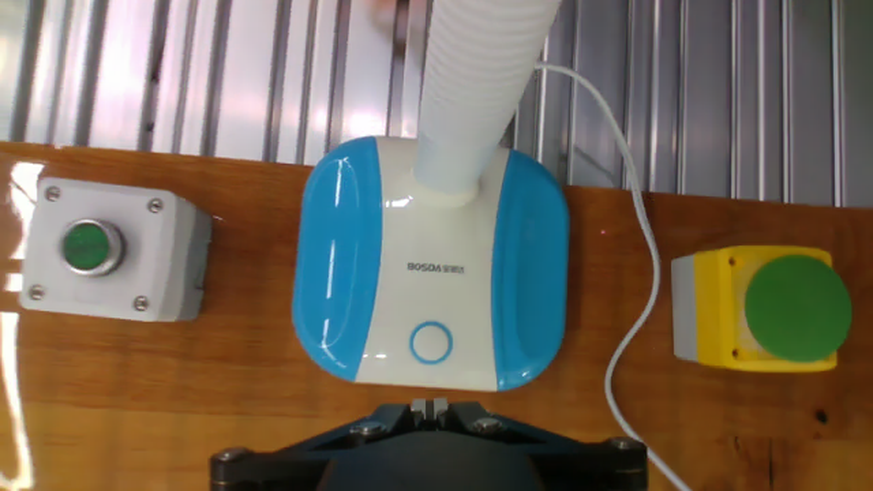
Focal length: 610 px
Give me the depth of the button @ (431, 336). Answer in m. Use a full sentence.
Measured from the camera, the button @ (431, 336) is 0.371 m away.

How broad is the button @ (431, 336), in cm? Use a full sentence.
The button @ (431, 336) has a width of 2.6 cm.

